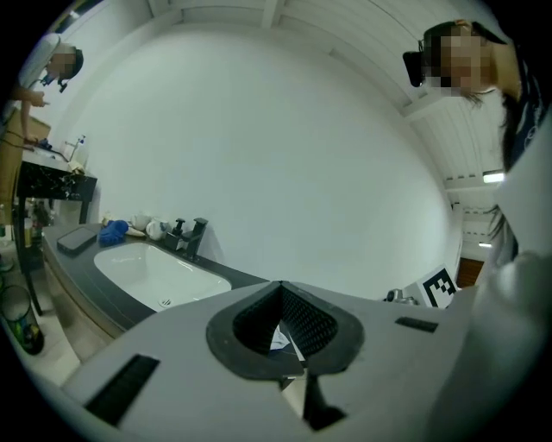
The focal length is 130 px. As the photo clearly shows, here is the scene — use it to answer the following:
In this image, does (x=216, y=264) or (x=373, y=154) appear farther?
(x=373, y=154)

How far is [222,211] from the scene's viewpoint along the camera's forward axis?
0.586 meters

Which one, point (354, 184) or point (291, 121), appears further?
point (354, 184)

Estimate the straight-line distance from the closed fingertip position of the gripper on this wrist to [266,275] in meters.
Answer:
0.586

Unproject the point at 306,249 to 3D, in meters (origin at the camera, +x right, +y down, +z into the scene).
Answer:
(0.158, 0.163, 0.687)

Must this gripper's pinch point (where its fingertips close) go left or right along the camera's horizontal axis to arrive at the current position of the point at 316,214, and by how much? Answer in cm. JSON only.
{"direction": "right", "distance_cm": 20.2}

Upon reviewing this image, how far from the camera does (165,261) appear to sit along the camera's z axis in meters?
0.433

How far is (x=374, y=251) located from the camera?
807 mm

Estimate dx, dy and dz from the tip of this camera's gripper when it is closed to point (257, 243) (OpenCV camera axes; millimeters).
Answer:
(-107, 65, 518)

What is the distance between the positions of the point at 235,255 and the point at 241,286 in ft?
0.534

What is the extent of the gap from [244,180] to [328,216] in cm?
48.7

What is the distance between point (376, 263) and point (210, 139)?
1.349 meters

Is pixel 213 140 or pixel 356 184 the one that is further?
pixel 356 184

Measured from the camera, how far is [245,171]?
60.2cm

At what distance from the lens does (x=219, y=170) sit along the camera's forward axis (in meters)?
0.575

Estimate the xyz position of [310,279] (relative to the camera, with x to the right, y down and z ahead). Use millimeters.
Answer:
(187, 342, 699)

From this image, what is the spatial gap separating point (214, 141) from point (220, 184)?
234 mm

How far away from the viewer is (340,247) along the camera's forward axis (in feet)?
2.418

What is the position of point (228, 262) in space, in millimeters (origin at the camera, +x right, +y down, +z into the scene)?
(-243, 211, 599)

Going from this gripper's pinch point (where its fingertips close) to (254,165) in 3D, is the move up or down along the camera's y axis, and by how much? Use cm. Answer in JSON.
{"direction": "up", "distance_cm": 32.4}

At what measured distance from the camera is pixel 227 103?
562 mm

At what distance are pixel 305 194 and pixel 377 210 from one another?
1.878ft

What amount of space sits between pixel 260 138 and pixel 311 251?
2.187 ft

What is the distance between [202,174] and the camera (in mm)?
558

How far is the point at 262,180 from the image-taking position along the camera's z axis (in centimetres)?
62.3
